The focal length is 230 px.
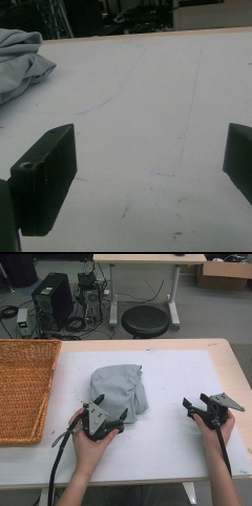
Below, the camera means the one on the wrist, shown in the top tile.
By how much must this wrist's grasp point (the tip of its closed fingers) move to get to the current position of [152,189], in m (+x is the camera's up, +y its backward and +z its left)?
(-0.028, -0.012, -0.004)

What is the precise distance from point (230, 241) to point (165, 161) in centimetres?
5.5

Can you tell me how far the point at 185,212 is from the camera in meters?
0.11

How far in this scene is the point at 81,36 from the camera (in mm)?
2348

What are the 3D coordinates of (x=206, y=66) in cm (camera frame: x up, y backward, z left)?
(6.0, -23.0, -8.2)

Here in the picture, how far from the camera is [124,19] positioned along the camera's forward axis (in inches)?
110.43

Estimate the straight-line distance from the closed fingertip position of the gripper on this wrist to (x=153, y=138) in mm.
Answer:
47

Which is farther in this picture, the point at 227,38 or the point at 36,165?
the point at 227,38

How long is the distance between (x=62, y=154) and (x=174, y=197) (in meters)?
0.07

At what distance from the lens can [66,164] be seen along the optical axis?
0.09m

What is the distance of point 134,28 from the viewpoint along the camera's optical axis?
5.097ft

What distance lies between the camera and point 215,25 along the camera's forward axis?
152.6 cm

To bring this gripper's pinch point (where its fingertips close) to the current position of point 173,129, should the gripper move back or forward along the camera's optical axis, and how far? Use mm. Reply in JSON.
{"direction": "forward", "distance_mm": 49}

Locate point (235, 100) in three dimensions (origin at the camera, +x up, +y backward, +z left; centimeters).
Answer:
(2.0, -17.6, -8.6)

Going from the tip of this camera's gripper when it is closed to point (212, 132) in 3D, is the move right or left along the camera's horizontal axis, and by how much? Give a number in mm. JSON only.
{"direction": "right", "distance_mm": 47}

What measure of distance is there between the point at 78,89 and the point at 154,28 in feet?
4.95

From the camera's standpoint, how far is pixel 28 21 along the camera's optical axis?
6.081 feet

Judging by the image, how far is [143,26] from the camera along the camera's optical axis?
60.84 inches

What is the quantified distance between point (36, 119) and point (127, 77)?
101 millimetres

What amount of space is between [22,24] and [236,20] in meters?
1.57

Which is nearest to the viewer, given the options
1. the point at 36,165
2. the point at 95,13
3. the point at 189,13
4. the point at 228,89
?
the point at 36,165

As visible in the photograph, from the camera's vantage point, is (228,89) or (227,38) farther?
(227,38)

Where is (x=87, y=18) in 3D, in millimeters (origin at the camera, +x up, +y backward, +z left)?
(1063, -2249, 376)

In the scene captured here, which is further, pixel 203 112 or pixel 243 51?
pixel 243 51

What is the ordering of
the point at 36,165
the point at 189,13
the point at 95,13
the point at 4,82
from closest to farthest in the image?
the point at 36,165 → the point at 4,82 → the point at 189,13 → the point at 95,13

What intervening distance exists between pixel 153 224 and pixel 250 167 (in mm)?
53

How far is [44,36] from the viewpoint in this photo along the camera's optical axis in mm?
2049
